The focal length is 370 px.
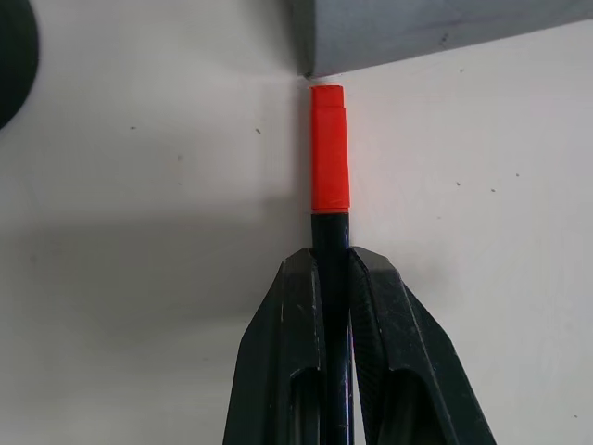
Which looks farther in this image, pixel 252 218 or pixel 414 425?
pixel 252 218

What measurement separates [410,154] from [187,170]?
2.69 inches

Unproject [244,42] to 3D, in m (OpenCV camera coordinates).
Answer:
(-0.016, -0.055, 0.110)

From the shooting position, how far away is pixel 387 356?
62mm

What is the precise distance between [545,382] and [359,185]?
91 mm

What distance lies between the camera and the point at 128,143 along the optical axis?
109 mm

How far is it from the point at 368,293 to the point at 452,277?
54mm

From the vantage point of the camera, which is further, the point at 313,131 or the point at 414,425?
the point at 313,131

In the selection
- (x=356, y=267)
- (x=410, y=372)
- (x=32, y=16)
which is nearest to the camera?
(x=410, y=372)

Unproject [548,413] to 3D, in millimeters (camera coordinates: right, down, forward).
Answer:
(84, 63, 120)

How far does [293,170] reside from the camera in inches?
4.39

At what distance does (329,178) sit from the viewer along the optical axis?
0.10 m

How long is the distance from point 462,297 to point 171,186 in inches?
3.83

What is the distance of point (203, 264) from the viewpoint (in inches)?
4.30

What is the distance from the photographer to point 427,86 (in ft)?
0.37

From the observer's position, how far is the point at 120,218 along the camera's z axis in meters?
0.11

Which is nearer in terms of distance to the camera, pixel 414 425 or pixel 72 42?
pixel 414 425

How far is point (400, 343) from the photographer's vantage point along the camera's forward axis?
0.210 ft

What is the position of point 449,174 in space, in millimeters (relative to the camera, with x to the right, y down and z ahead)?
(49, -16, 116)

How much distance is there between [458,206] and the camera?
117mm

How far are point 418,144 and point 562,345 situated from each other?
0.08 metres

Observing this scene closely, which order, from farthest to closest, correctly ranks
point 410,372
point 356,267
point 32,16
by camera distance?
point 32,16, point 356,267, point 410,372

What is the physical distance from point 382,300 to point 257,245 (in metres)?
0.05
